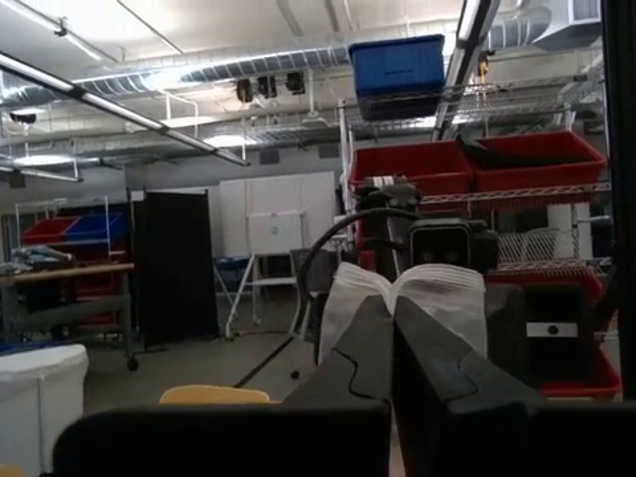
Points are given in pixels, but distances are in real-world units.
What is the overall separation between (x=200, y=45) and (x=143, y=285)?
2.354 meters

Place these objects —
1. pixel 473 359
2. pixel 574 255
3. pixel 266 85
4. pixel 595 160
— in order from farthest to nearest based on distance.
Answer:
1. pixel 266 85
2. pixel 574 255
3. pixel 595 160
4. pixel 473 359

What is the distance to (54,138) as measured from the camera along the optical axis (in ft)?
16.454

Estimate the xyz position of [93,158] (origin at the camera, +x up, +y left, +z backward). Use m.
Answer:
(0.969, 2.711, -5.421)

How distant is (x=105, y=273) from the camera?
3852 mm

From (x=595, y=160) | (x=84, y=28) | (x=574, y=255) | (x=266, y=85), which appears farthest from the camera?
(x=266, y=85)

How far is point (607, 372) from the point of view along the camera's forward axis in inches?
70.39

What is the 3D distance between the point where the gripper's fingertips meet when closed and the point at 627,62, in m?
0.675

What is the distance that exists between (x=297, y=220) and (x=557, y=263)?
10.707 ft

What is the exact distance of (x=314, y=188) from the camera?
16.190 feet

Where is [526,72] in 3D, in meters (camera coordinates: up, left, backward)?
(1.566, -1.966, -3.887)

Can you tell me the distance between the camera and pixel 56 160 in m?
5.451

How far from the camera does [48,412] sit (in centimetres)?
214.5

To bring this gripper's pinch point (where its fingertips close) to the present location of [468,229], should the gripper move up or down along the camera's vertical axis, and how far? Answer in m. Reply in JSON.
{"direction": "up", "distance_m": 0.027}

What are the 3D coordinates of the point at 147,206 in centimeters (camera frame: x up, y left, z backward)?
(32.9, 173.2, -454.1)

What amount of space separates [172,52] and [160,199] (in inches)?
57.41

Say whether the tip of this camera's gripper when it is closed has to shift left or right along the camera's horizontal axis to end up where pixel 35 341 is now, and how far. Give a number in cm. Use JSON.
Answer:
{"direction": "left", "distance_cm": 201.7}

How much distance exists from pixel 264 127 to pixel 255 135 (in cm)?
17.9

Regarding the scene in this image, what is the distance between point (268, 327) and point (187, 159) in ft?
7.736

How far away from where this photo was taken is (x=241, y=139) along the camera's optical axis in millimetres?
5169

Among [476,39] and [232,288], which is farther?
[232,288]

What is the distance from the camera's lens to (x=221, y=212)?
201.91 inches

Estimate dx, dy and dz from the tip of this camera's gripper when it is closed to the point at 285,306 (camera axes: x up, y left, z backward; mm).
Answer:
(-797, 395, -5062)

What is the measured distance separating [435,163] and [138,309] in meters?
3.416

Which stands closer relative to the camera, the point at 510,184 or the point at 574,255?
the point at 510,184

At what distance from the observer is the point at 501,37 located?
3.200 meters
